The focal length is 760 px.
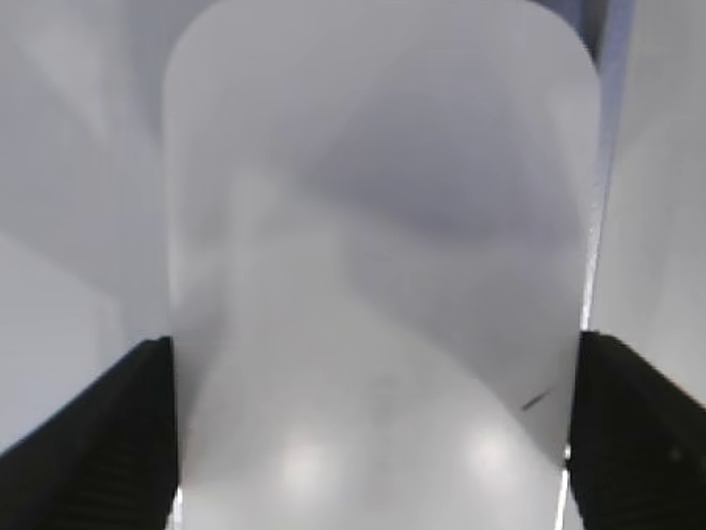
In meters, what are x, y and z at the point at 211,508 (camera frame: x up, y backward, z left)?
(-0.036, -0.116, 0.021)

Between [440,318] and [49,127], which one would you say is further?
[49,127]

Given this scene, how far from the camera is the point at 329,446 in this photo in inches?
4.42

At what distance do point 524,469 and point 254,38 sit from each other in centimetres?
7.3

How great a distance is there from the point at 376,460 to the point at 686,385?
0.264 ft

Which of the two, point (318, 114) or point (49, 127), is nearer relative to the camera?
point (318, 114)

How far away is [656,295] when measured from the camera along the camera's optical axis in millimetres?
151

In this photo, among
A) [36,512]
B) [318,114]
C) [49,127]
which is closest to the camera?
[36,512]

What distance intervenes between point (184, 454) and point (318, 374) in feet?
0.08

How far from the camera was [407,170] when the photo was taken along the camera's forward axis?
0.337ft

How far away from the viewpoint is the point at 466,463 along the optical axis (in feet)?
0.37

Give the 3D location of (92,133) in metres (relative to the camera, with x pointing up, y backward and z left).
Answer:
(0.023, -0.134, 0.045)

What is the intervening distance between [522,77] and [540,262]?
2.6cm

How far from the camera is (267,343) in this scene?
109 millimetres

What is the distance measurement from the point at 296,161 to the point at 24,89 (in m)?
0.06

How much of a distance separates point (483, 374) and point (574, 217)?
2.6 cm

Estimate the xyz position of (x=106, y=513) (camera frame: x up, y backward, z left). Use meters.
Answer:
(-0.029, -0.094, 0.029)

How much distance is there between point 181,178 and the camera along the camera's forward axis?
105 millimetres

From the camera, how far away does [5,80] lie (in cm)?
13.0

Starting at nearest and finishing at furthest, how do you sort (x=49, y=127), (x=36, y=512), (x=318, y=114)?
(x=36, y=512) → (x=318, y=114) → (x=49, y=127)

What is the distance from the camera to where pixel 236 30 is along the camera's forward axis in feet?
0.33

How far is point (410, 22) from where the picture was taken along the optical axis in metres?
0.10

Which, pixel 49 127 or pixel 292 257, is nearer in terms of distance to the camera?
pixel 292 257
